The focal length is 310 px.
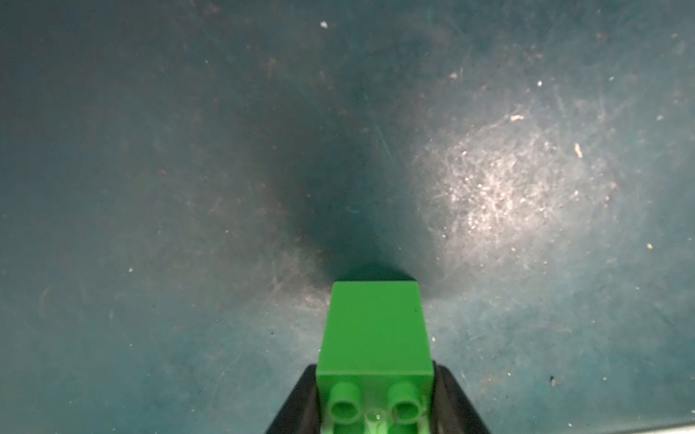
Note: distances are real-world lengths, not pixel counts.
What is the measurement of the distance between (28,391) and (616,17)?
256mm

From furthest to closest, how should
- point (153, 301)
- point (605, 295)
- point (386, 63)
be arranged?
1. point (153, 301)
2. point (605, 295)
3. point (386, 63)

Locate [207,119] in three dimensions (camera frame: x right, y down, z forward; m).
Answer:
(-0.041, -0.027, 0.095)

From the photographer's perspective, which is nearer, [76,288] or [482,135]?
[482,135]

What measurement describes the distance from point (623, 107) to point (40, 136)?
17.4 centimetres

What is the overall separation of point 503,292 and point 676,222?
59 millimetres

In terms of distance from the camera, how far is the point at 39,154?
0.346 ft

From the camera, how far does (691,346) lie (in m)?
0.108

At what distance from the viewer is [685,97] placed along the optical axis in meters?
0.077

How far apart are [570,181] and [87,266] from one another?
0.555ft

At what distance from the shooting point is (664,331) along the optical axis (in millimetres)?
107

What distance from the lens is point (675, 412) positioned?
0.123 metres

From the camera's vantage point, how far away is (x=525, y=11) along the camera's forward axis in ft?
0.244

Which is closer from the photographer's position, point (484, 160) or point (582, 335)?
point (484, 160)

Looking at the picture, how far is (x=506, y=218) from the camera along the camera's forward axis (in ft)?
0.316

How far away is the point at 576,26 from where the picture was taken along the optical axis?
0.074 meters

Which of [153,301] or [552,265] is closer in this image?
[552,265]

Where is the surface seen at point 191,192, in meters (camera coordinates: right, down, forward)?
(-0.050, -0.008, 0.105)

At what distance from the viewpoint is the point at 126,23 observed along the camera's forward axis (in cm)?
8.8

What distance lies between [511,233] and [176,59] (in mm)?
113

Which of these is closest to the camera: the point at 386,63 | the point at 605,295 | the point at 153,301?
the point at 386,63

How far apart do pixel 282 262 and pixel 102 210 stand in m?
0.061

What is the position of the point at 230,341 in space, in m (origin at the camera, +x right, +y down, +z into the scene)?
(-0.046, 0.047, 0.129)
